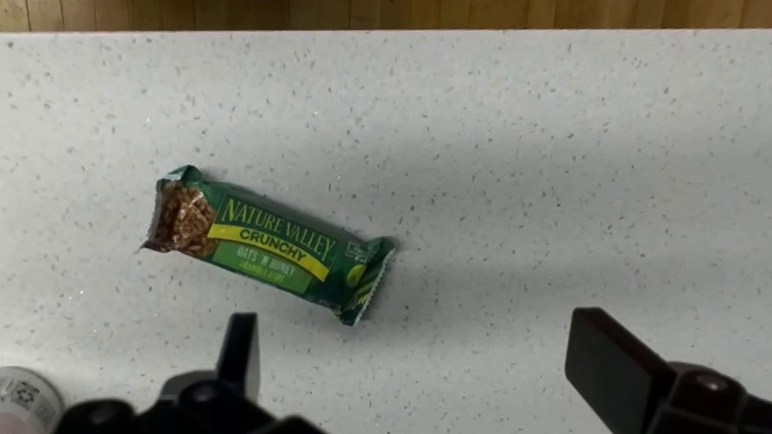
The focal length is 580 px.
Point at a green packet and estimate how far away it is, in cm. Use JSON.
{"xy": [217, 223], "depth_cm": 29.2}
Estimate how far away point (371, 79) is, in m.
0.30
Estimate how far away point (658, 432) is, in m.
0.09
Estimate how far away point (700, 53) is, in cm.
31.8
